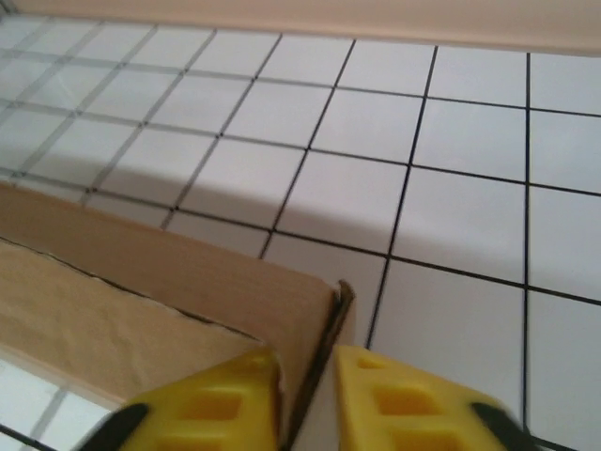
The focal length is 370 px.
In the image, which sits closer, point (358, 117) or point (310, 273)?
point (310, 273)

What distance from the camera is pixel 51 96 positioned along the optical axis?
0.477 m

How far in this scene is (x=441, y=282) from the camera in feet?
0.906

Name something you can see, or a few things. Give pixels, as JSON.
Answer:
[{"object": "box", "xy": [141, 272]}]

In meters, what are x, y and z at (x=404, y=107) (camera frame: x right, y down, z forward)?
(0.109, -0.127, 0.386)

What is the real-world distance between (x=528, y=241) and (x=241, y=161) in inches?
10.30

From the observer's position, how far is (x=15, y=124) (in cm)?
45.0

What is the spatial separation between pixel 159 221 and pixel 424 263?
235 mm

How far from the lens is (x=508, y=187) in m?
0.316

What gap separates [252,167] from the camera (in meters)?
0.363

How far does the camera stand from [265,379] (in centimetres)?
7.2

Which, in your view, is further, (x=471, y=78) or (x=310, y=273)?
(x=471, y=78)

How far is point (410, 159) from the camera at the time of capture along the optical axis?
0.346 m

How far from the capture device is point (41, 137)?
1.411 ft

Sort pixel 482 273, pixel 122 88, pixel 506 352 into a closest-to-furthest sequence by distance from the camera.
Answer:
pixel 506 352 < pixel 482 273 < pixel 122 88

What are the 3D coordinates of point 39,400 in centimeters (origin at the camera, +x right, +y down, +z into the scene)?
(-18.4, 12.1, 26.0)

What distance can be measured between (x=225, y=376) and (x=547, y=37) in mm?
521

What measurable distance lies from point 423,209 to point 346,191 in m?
0.069
